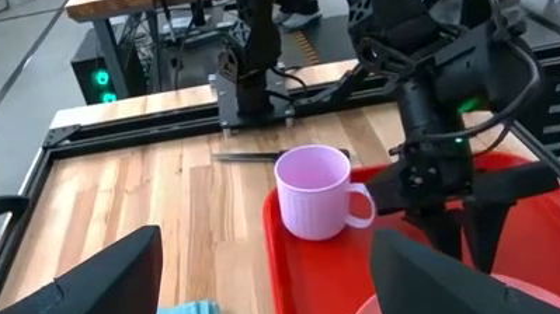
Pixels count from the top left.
How far off is the pink mug from whoever took this picture?
A. 20.4 inches
B. 168.0 inches
C. 41.2 inches
D. 83.2 inches
A. 20.4 inches
Is the pink mug rightward of where the gripper currently is?
A. No
B. Yes
B. Yes
